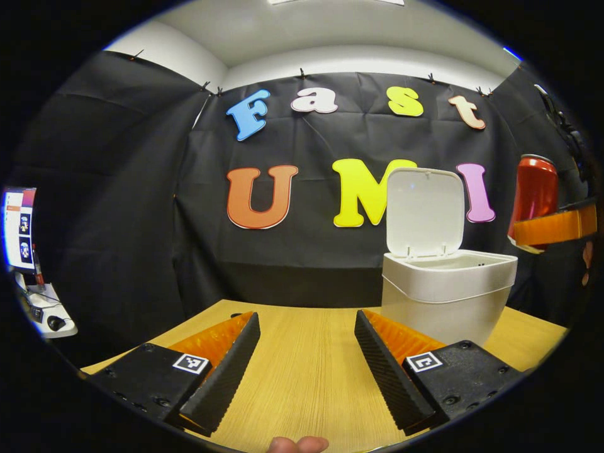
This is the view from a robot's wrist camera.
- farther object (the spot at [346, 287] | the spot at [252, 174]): the spot at [252, 174]
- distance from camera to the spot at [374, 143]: 28.6in
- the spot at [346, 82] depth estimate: 30.2in
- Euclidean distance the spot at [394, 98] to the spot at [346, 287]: 40.1in
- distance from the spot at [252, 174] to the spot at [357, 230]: 19.2in
